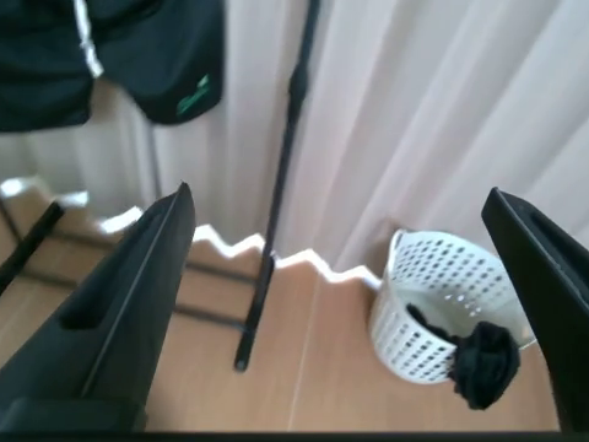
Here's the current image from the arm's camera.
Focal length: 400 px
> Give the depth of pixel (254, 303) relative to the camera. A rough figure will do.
124 cm
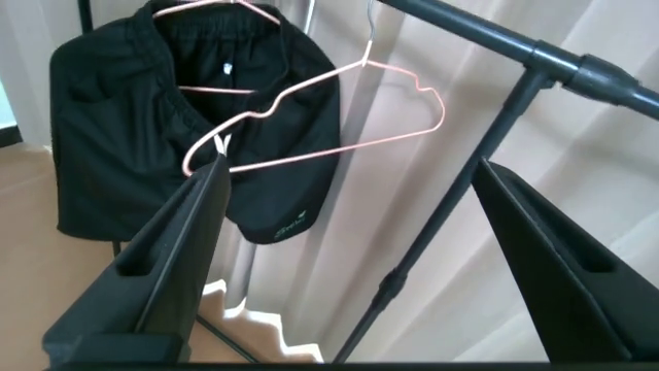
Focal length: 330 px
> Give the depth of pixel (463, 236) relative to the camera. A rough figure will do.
66 cm
